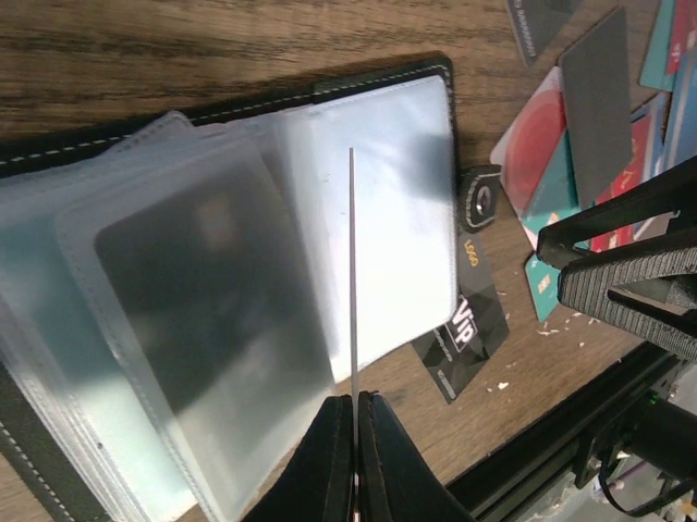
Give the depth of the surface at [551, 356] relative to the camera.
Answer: 28.3 centimeters.
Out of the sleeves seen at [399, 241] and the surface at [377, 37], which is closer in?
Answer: The surface at [377, 37].
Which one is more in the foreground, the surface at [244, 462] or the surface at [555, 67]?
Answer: The surface at [244, 462].
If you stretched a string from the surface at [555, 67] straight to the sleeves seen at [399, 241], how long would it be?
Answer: 11.2 centimeters.
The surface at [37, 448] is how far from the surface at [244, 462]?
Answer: 5.3 centimeters.
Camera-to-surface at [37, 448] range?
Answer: 10.9 centimeters.
